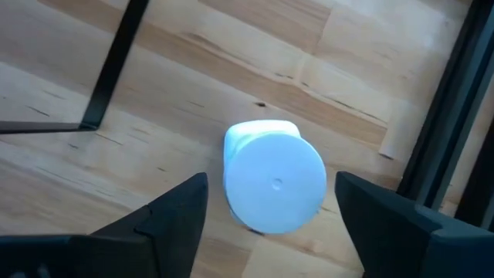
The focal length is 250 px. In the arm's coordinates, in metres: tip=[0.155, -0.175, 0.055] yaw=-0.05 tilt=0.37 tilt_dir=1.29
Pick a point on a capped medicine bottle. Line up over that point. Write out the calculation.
Capped medicine bottle: pixel (275, 185)
Spot straight below the gripper: (276, 182)
Offset right in the image ≈ -0.004 m
Offset up in the image ≈ 0.002 m
Image right, in the arm's axes = (cos(yaw), sin(yaw)) = (cos(-0.05), sin(-0.05)) = (0.999, -0.050)
Image up, in the arm's axes = (-sin(yaw), cos(yaw)) = (0.050, 0.999)
Move = offset right × image right + offset up × image up = -0.004 × (0.999, -0.050) + 0.002 × (0.050, 0.999) = (-0.004, 0.002) m
Target = tip + move = (0.155, -0.175) + (-0.004, 0.002) = (0.151, -0.173) m
Distance to move = √((-0.004)² + 0.002²) = 0.004 m
Already lined up (within 0.02 m)? 0.004 < 0.02, so yes
